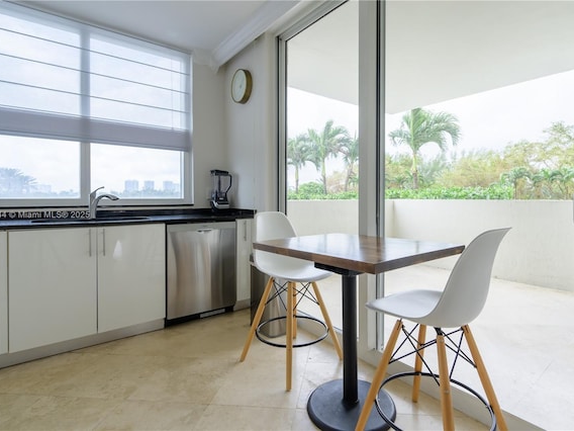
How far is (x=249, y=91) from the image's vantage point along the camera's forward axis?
3.15 metres

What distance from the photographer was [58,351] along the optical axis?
2.25 meters

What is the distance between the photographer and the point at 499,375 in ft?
5.17

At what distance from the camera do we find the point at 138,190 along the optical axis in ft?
10.4

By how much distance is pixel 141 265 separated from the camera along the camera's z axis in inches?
100

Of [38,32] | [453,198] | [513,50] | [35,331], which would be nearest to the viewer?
[513,50]

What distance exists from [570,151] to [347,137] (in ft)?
4.24

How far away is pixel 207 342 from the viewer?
2428mm

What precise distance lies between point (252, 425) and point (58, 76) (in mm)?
2997

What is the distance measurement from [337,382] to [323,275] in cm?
59

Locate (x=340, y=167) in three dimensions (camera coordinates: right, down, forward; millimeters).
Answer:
(393, -357, 2441)

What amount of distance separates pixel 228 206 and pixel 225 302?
1.02m

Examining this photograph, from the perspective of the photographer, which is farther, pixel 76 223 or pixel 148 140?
pixel 148 140

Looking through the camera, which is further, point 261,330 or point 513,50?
point 261,330

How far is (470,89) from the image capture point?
5.44 ft

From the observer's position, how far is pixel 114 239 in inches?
94.9

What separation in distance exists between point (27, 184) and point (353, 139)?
2.58m

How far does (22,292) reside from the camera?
6.74ft

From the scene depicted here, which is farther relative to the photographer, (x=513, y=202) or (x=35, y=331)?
(x=35, y=331)

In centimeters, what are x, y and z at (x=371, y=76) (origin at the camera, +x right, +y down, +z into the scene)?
(52, -86, 204)

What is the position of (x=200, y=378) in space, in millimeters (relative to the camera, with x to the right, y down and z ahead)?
(-509, 959, 1922)

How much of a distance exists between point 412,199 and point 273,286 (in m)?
1.20

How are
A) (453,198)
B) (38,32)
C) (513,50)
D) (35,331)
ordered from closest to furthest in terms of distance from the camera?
(513,50) → (453,198) → (35,331) → (38,32)
